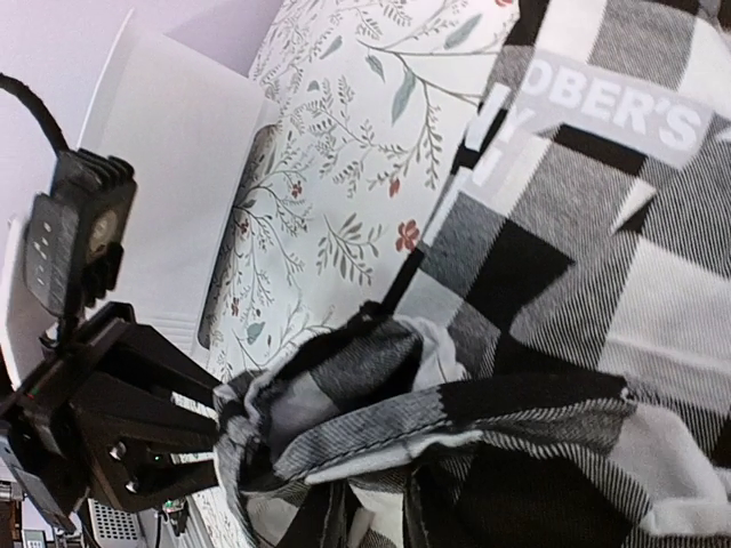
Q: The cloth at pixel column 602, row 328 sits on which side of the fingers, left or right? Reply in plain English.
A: The side of the gripper that the cloth at pixel column 602, row 328 is on is the right.
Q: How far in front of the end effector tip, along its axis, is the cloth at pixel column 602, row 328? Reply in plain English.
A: Counting only the direction the gripper points, the cloth at pixel column 602, row 328 is ahead of the jaw tips by 14 mm.
